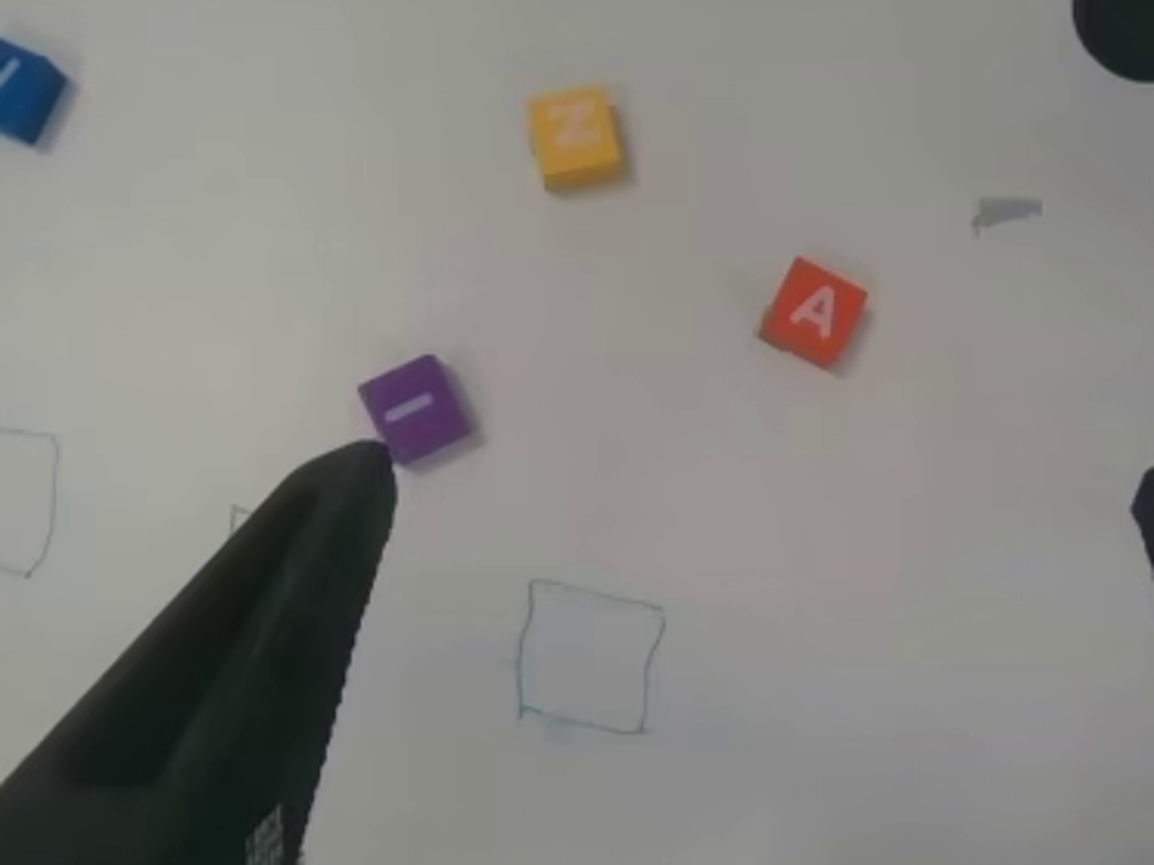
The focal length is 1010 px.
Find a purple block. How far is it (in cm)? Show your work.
Pixel: (415, 406)
Edge pixels: (396, 370), (435, 448)
Size in the image = sqrt((435 - 396)**2 + (448 - 370)**2) = 87 px
Actual size ~ 3.1 cm
Distance = focal length * actual size / size in the image = 1010 * 3.1 / 87 = 36.0 cm
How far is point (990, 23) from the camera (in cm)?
39.9
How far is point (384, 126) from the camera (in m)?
0.379
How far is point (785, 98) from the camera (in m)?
0.391
